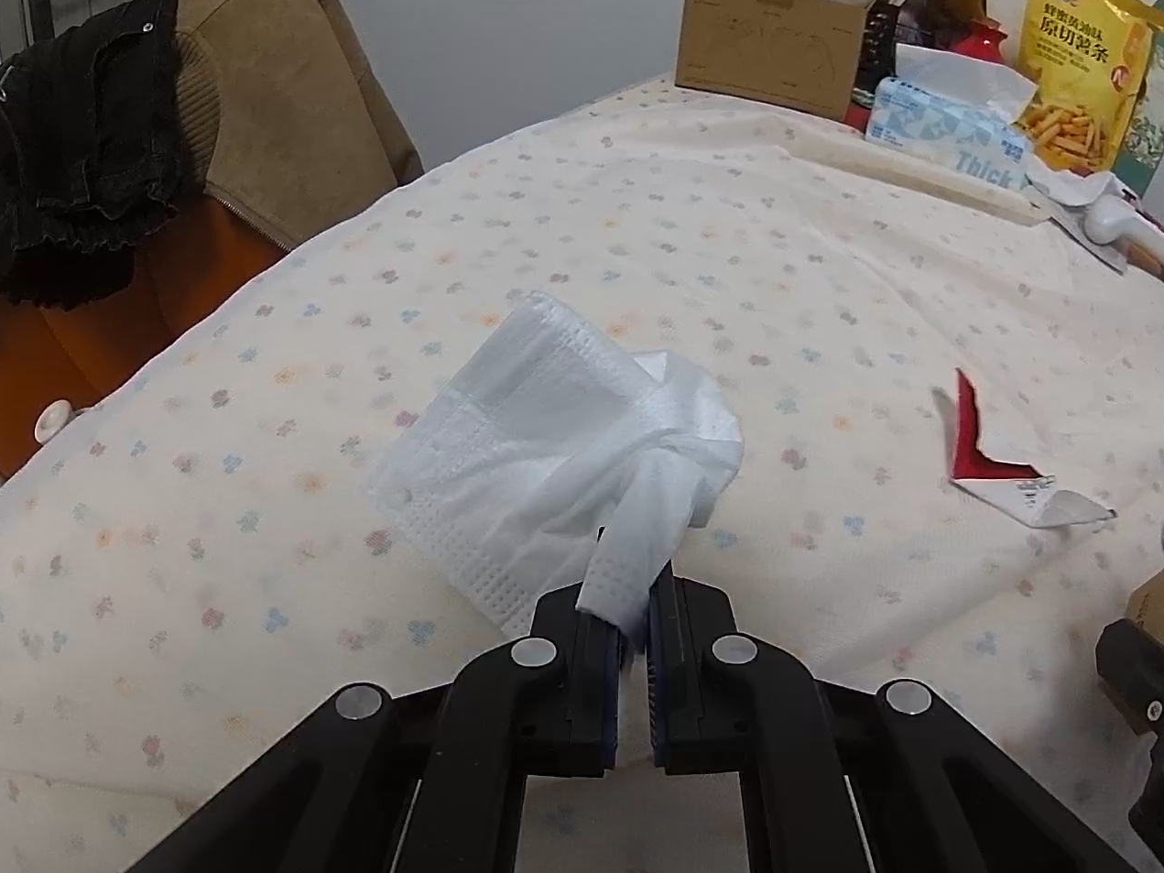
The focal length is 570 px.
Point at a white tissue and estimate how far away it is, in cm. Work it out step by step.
Position in the image: (562, 436)
Opposite edges: (435, 398), (678, 546)
Size in the image = √((678 − 435)² + (546 − 398)²) = 285 px
Physical size ≈ 5.8 cm
Distance = focal length × physical size / size in the image = 570 × 5.8 / 285 = 11.6 cm
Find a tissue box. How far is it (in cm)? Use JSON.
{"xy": [964, 138], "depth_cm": 35.0}
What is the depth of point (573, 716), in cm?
6.7
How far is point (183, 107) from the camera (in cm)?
29.5
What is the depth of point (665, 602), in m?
0.091
